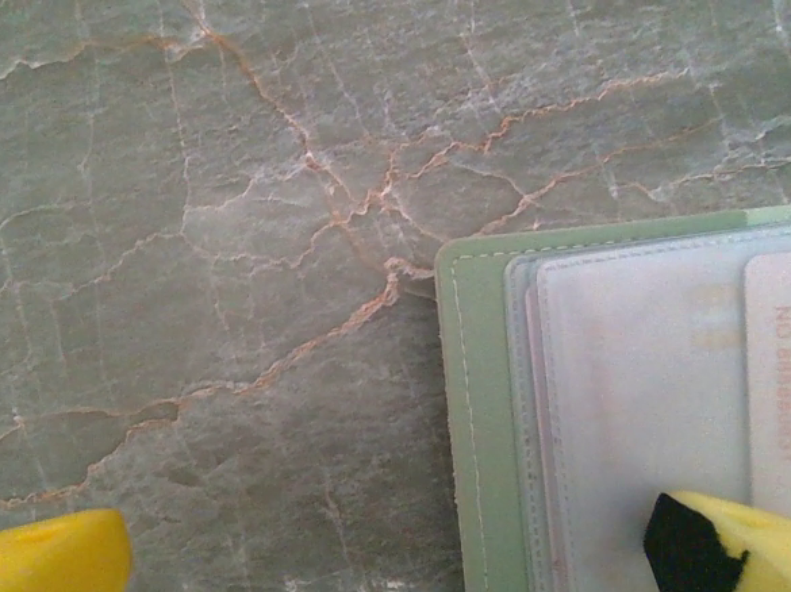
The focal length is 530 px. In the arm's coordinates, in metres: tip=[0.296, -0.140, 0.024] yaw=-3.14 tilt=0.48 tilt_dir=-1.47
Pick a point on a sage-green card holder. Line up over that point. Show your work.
Sage-green card holder: at (475, 433)
Where the gripper would land: (391, 497)
Error right in the picture ≈ 0.017 m
Error up in the picture ≈ 0.013 m
Picture right, in the arm's axes = (cos(yaw), sin(yaw)) = (cos(-3.14), sin(-3.14)) = (-1.000, -0.002)
Picture up, in the arm's axes = (-sin(yaw), cos(yaw)) = (0.002, -1.000)
Move = error right · picture right + error up · picture up = 0.017 · (-1.000, -0.002) + 0.013 · (0.002, -1.000) = (-0.017, -0.013) m
New position = tip + move = (0.296, -0.140) + (-0.017, -0.013) = (0.279, -0.153) m
Length of the move = √((-0.017)² + (-0.013)²) = 0.021 m
Lined up before moving (within 0.02 m)? 0.021 ≥ 0.02, so no
